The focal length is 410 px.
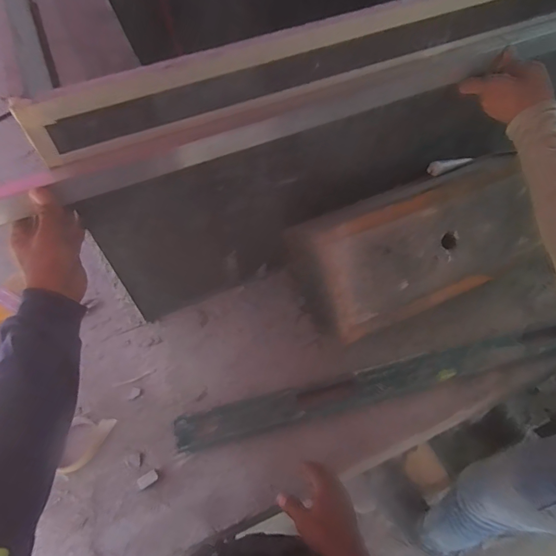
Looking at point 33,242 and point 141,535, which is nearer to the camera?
point 33,242

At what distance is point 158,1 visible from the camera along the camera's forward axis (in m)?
1.591

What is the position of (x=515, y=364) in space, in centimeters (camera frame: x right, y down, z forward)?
(44.0, 15.9, 76.2)

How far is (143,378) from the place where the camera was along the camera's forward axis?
0.782 metres

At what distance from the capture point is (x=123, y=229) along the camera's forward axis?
0.613m

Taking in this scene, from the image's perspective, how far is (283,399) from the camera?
72.7cm

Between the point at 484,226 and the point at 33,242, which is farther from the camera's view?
the point at 484,226

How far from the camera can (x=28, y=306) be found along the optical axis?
1.560 feet

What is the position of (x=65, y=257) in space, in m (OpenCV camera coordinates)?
(-0.263, -0.025, 0.510)

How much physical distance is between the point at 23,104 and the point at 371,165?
1.783ft

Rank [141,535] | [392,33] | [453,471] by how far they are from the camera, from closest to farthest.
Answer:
[392,33] → [141,535] → [453,471]

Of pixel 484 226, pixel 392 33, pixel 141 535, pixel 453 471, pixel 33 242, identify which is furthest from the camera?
pixel 453 471

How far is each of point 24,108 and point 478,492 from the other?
1029mm

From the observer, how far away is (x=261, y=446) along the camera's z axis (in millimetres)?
695

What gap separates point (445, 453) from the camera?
44.45 inches

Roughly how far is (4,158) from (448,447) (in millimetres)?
1528

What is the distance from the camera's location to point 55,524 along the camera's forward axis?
25.39 inches

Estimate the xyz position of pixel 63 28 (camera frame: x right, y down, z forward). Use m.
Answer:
(-0.416, -0.484, 0.800)

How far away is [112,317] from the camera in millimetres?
851

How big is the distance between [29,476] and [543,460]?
0.761 metres

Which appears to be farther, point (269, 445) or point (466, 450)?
point (466, 450)

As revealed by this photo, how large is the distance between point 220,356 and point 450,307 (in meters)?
0.488

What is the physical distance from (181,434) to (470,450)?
0.819m
